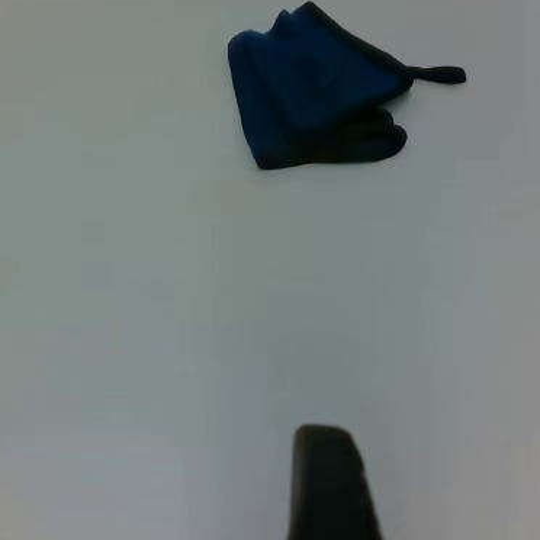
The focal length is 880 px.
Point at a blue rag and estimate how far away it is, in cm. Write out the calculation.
Position in the image: (311, 84)
Edges: (235, 90), (464, 73)
Apparent size = sqrt((464 - 235)^2 + (90 - 73)^2) = 230 px
Real size ≈ 16.0 cm
Distance from the camera = focal length * real size / apparent size = 880 * 16.0 / 230 = 61.2 cm
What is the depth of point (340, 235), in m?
0.554
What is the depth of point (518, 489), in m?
0.463
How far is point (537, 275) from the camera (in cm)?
53.2
